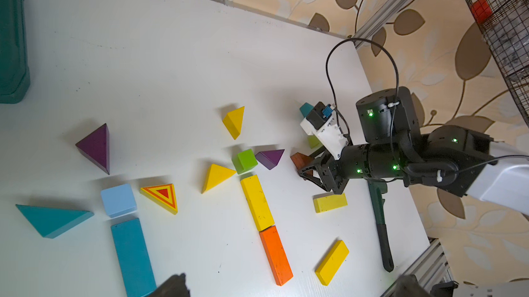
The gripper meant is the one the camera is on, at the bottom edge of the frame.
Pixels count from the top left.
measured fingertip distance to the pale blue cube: 26.4 centimetres
